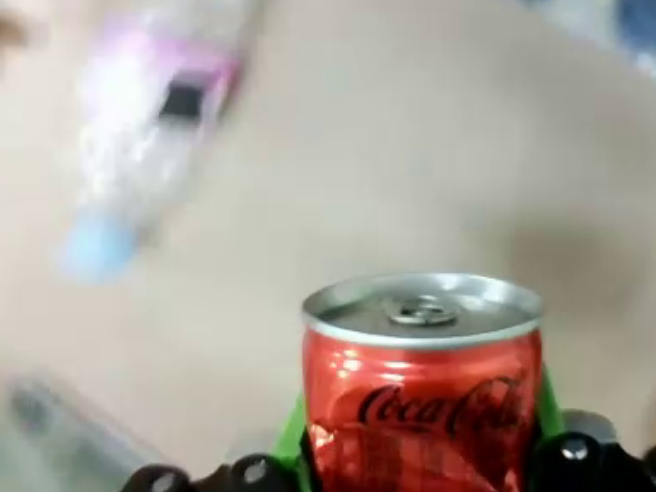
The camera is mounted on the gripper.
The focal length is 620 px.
**camera to the point at column 463, row 23 distance pls
(in centimetres)**
21.3 cm

**Depth reading at the point at column 438, row 4, in centimetres?**
21.5 cm

**Seen from the camera, which is farther off, the point at column 415, row 137 or the red can near column 422, row 402?**
the point at column 415, row 137

**Between the point at column 474, row 349 and the point at column 84, row 291, which is at greater depth?**
the point at column 84, row 291

**Distance of the point at column 304, row 284 from the lens, in centimetres?**
24.7 cm

